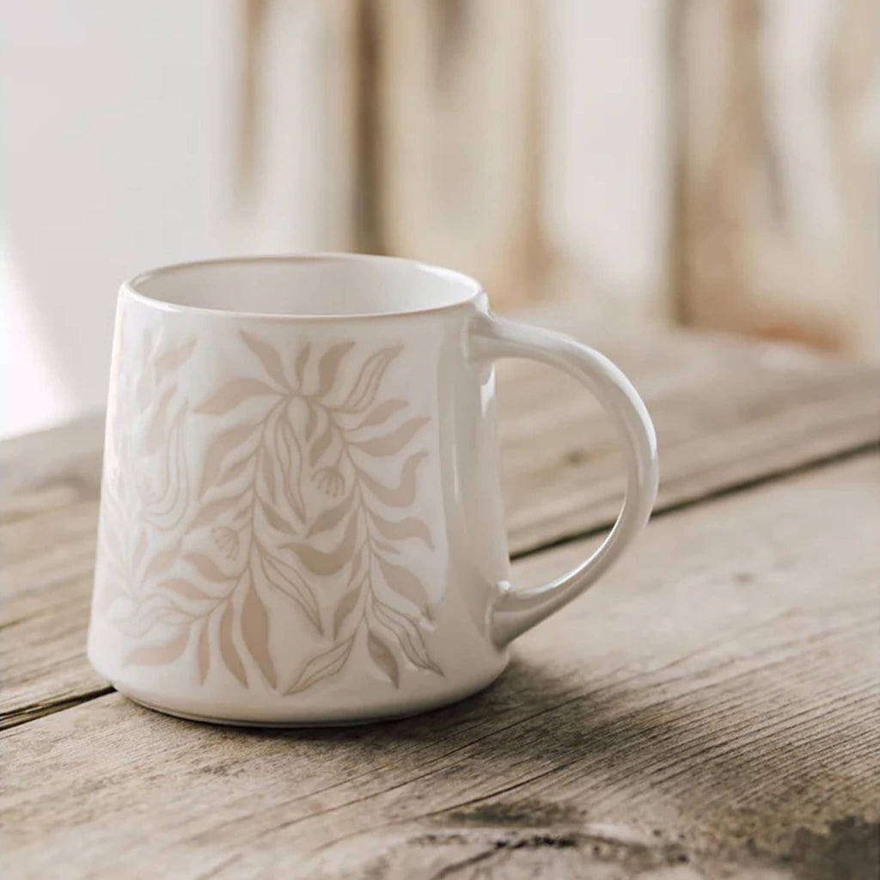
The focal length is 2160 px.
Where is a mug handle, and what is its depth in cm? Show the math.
Position in the image: (636, 455)
Endpoints: (573, 339), (578, 593)
Span in the image = √((578 − 573)² + (593 − 339)²) = 254 px
Real span ≈ 5.7 cm
Distance = focal length × real span ÷ span in the image = 2160 × 5.7 ÷ 254 = 48.5 cm
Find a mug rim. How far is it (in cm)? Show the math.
Position in the image: (302, 259)
Endpoints: (119, 288), (484, 288)
Span in the image = 484 − 119 = 365 px
Real span ≈ 8.6 cm
Distance = focal length × real span ÷ span in the image = 2160 × 8.6 ÷ 365 = 50.9 cm
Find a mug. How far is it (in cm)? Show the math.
Position in the image: (321, 491)
Endpoints: (93, 628), (577, 342)
Span in the image = √((577 − 93)² + (628 − 342)²) = 562 px
Real span ≈ 12.5 cm
Distance = focal length × real span ÷ span in the image = 2160 × 12.5 ÷ 562 = 48.0 cm
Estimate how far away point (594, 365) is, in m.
0.483
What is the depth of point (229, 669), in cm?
47.6
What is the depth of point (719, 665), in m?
0.532
